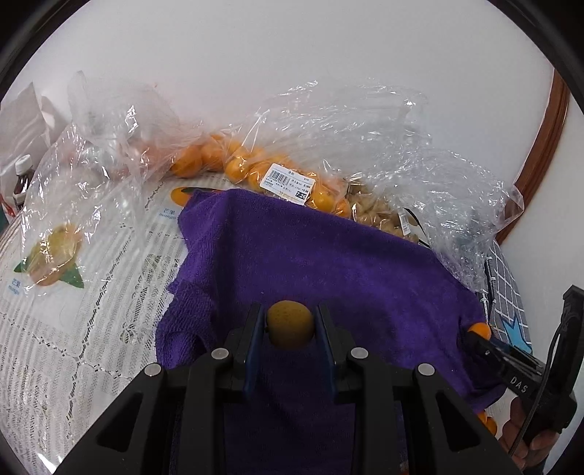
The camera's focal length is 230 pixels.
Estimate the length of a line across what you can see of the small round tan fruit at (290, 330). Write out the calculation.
Physical size ~ 2.6 cm
Edges: (290, 300), (290, 349)
Size in pixels = 349 - 300 = 49 px
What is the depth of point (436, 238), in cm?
26.3
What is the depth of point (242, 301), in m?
0.153
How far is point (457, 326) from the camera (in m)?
0.211
